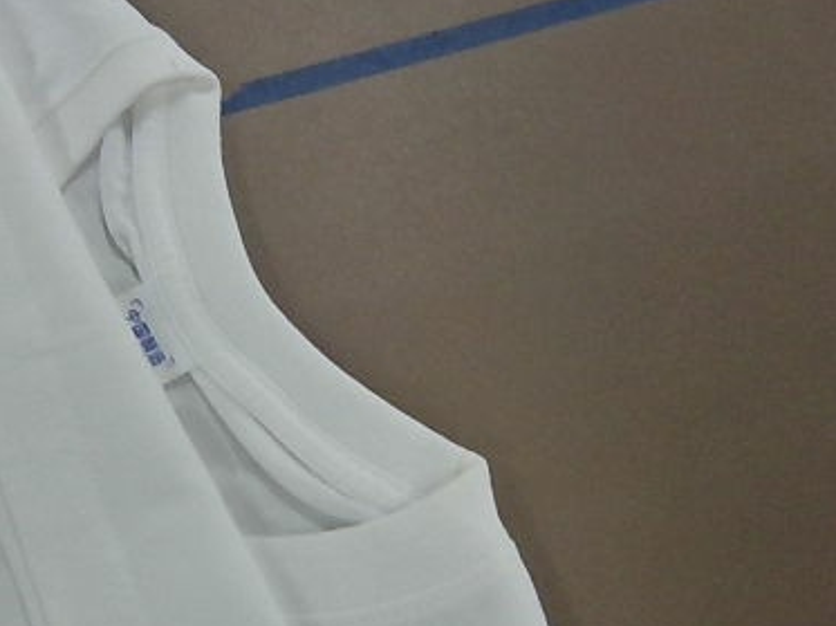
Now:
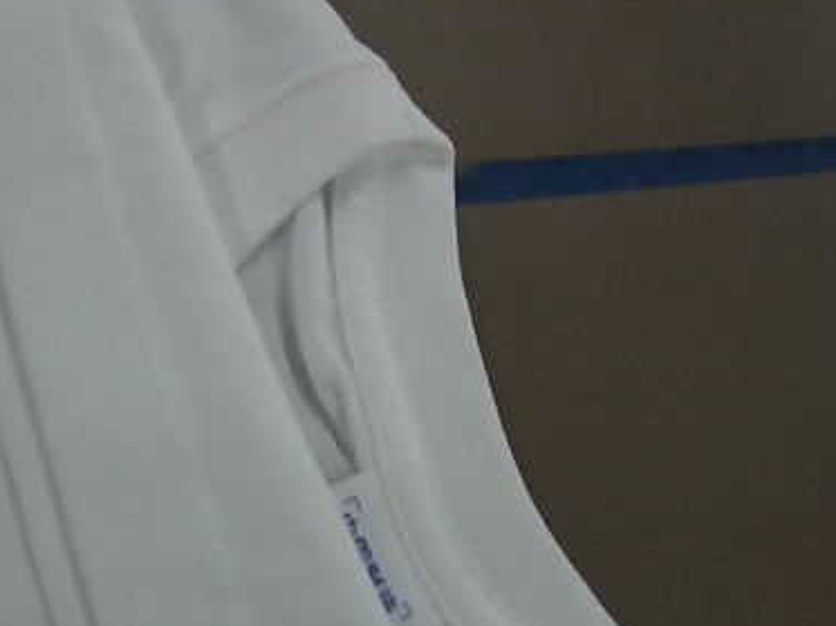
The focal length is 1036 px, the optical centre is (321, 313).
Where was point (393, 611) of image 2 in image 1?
[161, 363]
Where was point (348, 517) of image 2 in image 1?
[133, 311]
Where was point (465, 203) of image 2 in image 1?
[230, 110]
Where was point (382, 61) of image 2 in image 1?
[162, 31]
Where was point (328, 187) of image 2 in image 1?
[127, 119]
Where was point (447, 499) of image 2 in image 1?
[198, 292]
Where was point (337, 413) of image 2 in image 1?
[124, 252]
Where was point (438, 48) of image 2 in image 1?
[214, 13]
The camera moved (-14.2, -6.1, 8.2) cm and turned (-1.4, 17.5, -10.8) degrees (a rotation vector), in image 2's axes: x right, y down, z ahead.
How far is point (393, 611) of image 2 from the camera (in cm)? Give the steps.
Same point in image 1: (161, 363)
Lens distortion: small
With the camera's turn undone = (161, 363) rotated by (1.4, -17.5, 10.8) degrees = (-193, 275)
Disparity in x = -193 - 393 = -586 px
Pixels from centre = -193 - 321 = -514 px
Depth = (focal length * move right - pixels from centre * move ahead) / disparity = (1036 * (-14.2) - (-514) * 8.2) / (-586) = (-14711.2 - (-4214.8)) / (-586) = -10496.4 / (-586) = 17.9 cm
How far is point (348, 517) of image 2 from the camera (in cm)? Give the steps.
Same point in image 1: (133, 311)
Lens distortion: small
With the camera's turn undone = (133, 311) rotated by (1.4, -17.5, 10.8) degrees = (-216, 213)
Disparity in x = -216 - 348 = -564 px
Pixels from centre = -216 - 321 = -537 px
Depth = (focal length * move right - pixels from centre * move ahead) / disparity = (1036 * (-14.2) - (-537) * 8.2) / (-564) = (-14711.2 - (-4403.4)) / (-564) = -10307.8 / (-564) = 18.3 cm
